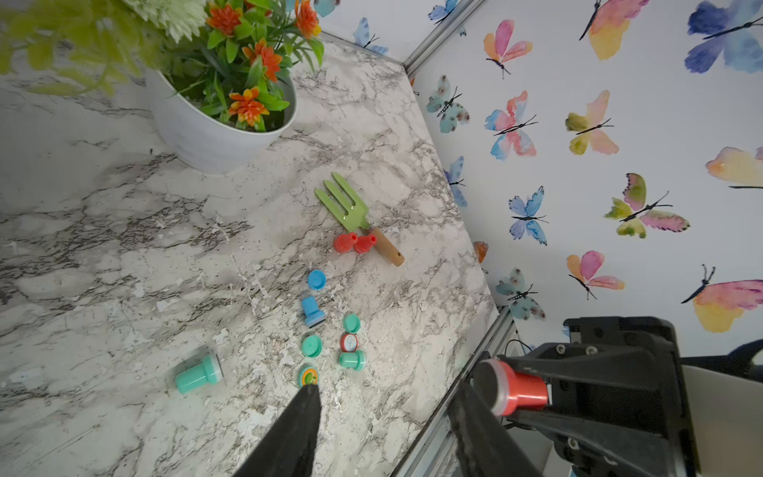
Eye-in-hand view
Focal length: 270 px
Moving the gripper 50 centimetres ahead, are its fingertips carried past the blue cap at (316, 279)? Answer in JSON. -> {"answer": true}
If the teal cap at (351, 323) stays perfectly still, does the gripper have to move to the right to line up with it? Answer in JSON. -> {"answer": false}
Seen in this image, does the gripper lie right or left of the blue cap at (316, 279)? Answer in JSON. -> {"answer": "right"}
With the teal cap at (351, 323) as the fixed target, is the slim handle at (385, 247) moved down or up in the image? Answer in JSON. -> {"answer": "down"}
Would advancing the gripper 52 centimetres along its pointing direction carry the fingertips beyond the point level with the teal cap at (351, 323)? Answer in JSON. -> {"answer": true}
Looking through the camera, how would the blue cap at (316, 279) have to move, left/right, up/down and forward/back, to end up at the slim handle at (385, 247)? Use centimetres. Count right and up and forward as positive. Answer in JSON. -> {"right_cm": 9.9, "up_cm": 4.1, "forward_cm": 8.9}
